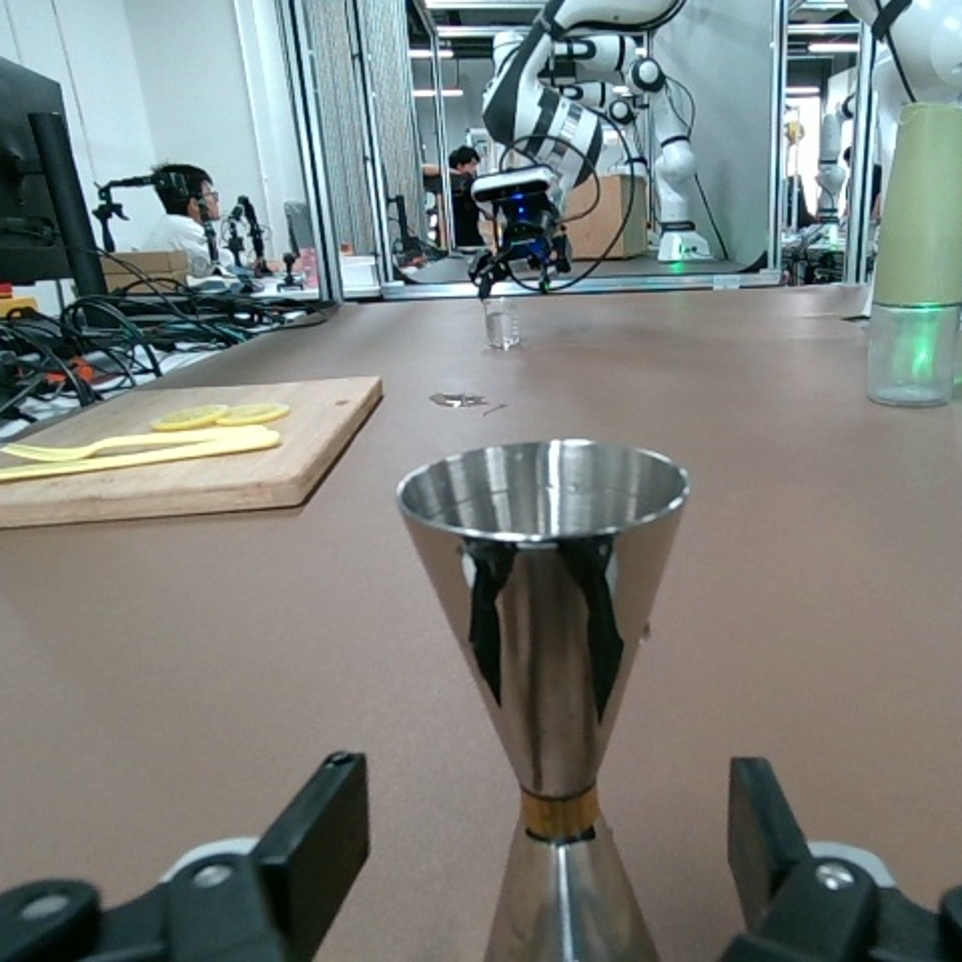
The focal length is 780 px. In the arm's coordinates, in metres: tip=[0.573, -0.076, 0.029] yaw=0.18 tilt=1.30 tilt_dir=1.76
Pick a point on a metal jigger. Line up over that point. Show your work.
Metal jigger: pixel (544, 540)
Going straight down, the gripper lands at: (550, 783)
Offset right in the picture ≈ 0.007 m
Offset up in the picture ≈ -0.038 m, after correcting for the viewing angle (in raw pixels, the point is above the landing spot)
Picture right, in the arm's axes = (cos(yaw), sin(yaw)) = (cos(0.18), sin(0.18)) = (0.984, 0.179)
Picture up, in the arm's axes = (-sin(yaw), cos(yaw)) = (-0.179, 0.984)
Move = offset right × picture right + offset up × picture up = 0.007 × (0.984, 0.179) + (-0.038) × (-0.179, 0.984) = (0.014, -0.036) m
Goal = tip + move = (0.573, -0.076) + (0.014, -0.036) = (0.587, -0.112) m
Distance to move = √(0.014² + (-0.036)²) = 0.039 m
Lined up to begin with (within 0.02 m)? 0.039 ≥ 0.02, so no
